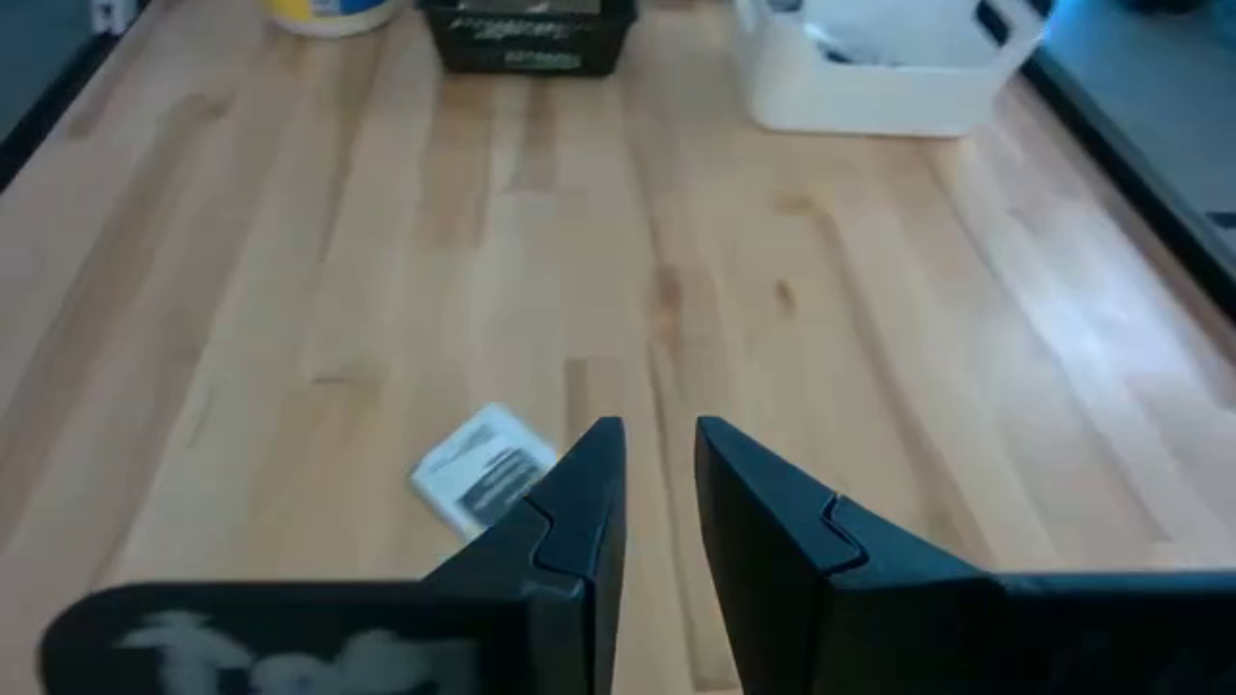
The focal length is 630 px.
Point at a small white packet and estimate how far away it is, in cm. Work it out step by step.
Location: (474, 475)
Edges: (438, 512), (524, 426)
Size in pixels = sqrt((524 - 438)**2 + (512 - 426)**2) = 122 px
True size ~ 5.4 cm
Distance from the camera = focal length * true size / size in pixels = 630 * 5.4 / 122 = 27.9 cm
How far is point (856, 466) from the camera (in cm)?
29.9
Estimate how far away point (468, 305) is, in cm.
33.8
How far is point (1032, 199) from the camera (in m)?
0.43
